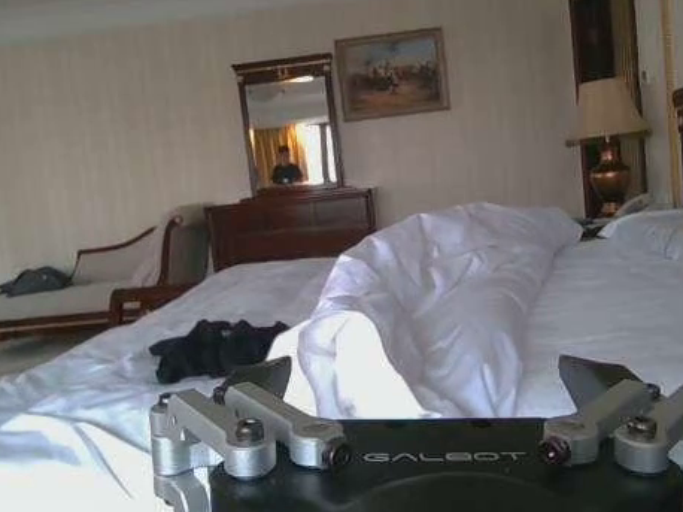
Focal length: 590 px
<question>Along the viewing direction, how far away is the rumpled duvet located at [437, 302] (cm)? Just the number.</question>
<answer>113.0</answer>
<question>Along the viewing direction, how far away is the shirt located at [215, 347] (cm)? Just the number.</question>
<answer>112.1</answer>
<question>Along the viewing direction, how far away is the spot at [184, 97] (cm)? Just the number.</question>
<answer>439.5</answer>
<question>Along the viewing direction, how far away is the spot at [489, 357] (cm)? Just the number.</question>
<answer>91.8</answer>
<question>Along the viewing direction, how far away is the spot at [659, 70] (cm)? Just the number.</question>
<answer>265.6</answer>
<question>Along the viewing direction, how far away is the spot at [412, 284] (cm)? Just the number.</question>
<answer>107.5</answer>
